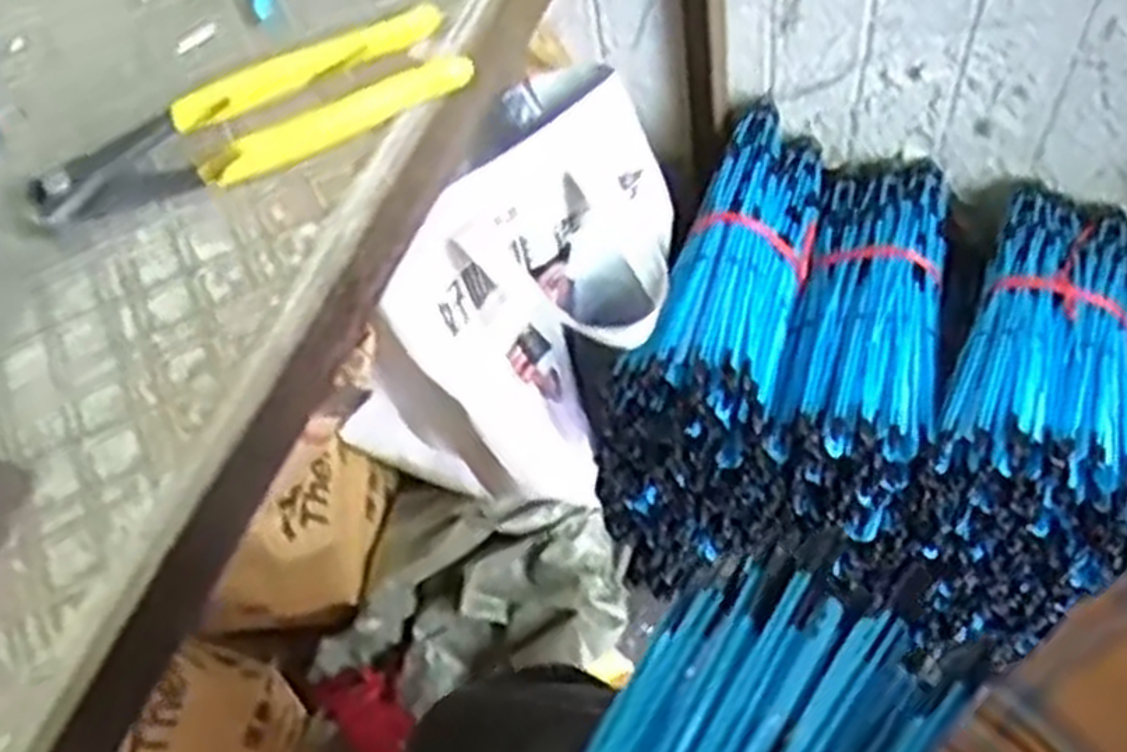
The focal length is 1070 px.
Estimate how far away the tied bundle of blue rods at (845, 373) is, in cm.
87.2
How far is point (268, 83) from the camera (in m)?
0.400
